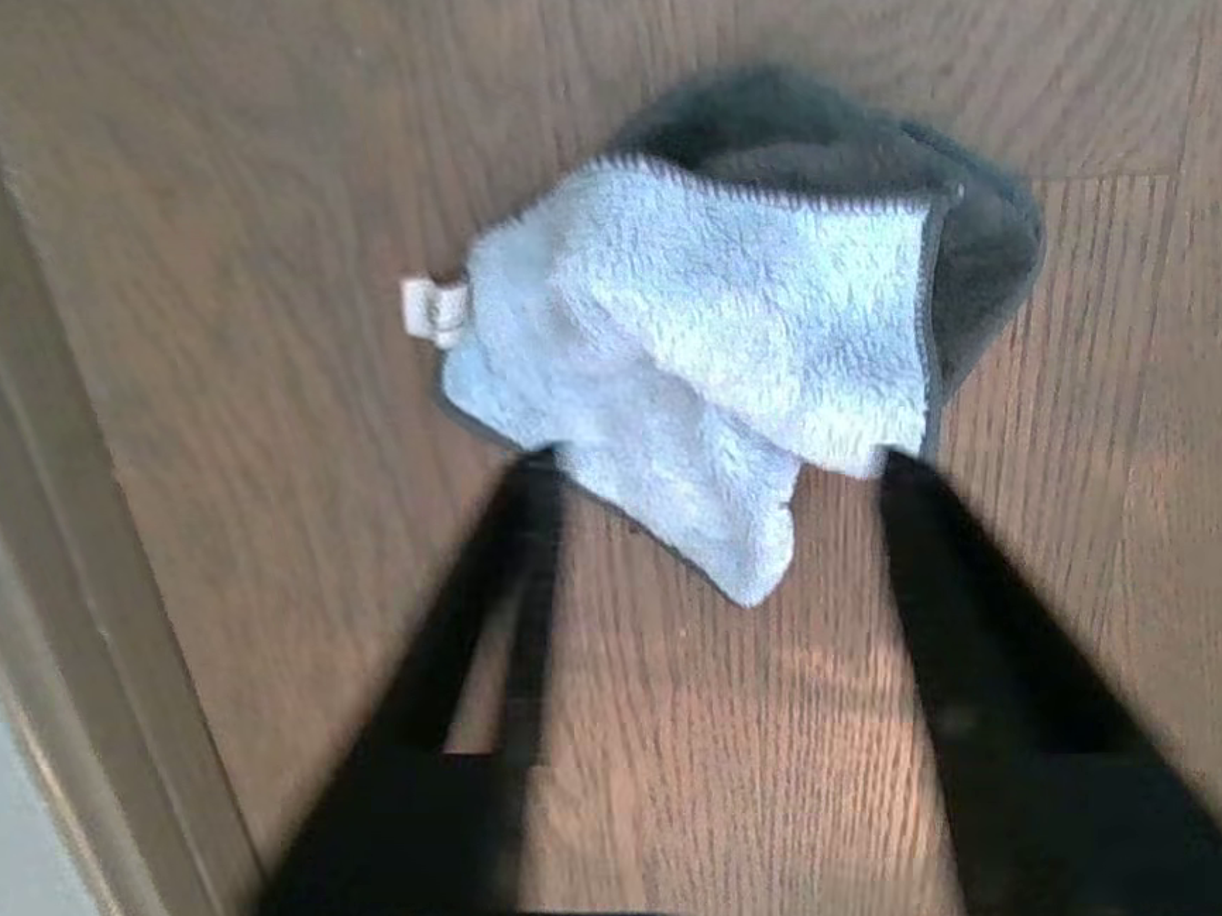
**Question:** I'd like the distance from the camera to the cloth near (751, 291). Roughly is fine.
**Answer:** The cloth near (751, 291) sits about 23 cm away.

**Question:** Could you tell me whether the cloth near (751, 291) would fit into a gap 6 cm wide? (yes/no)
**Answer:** No.

